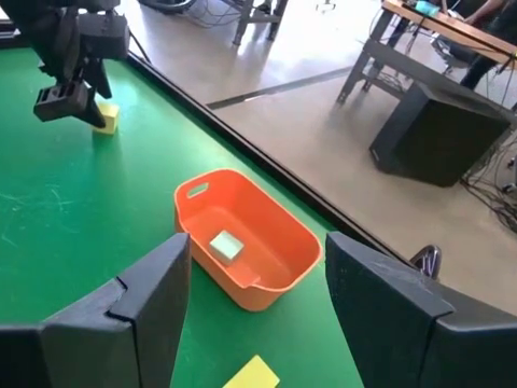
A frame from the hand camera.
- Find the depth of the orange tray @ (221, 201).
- 43.4 centimetres
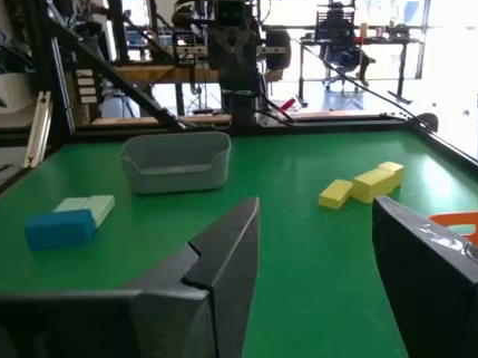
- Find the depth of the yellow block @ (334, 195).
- 48.9 centimetres
